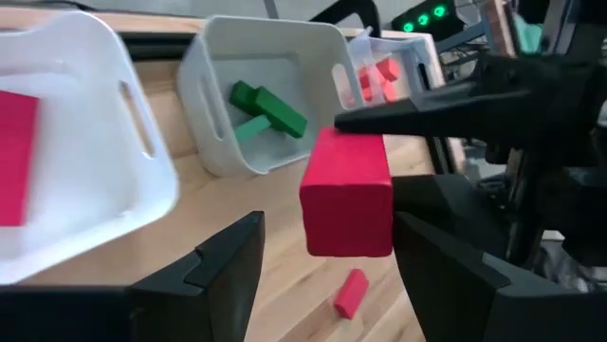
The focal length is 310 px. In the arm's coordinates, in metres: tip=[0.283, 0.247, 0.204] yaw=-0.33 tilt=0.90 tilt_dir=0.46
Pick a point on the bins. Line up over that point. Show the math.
Bins: pixel (286, 76)
Going straight down, the gripper lands at: (324, 228)
Error right in the image ≈ 0.138 m (measured in the arm's xy plane; from this camera angle, the point appears left of the landing spot)
Error up in the image ≈ 0.214 m
Image right, in the arm's axes = (cos(yaw), sin(yaw)) = (cos(-0.33), sin(-0.33)) = (0.946, -0.324)
Image up, in the arm's axes = (-sin(yaw), cos(yaw)) = (0.324, 0.946)
Move = error right · image right + error up · image up = 0.138 · (0.946, -0.324) + 0.214 · (0.324, 0.946) = (0.200, 0.158) m
New position = tip + move = (0.283, 0.247) + (0.200, 0.158) = (0.483, 0.405) m
Distance to move = √(0.200² + 0.158²) = 0.255 m
Lined up before the move (within 0.02 m)? 0.255 ≥ 0.02, so no
